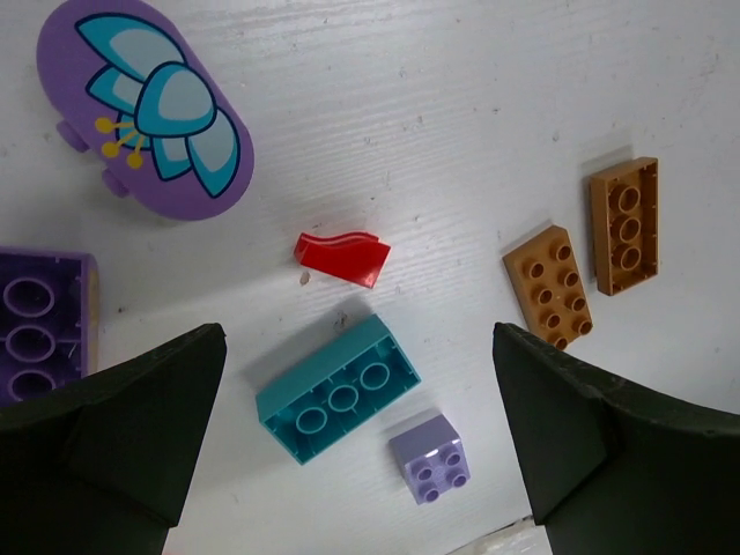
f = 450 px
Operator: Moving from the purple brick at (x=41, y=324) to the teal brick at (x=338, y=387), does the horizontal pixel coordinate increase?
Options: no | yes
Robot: yes
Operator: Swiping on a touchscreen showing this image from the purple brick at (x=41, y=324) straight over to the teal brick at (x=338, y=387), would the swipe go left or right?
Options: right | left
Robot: right
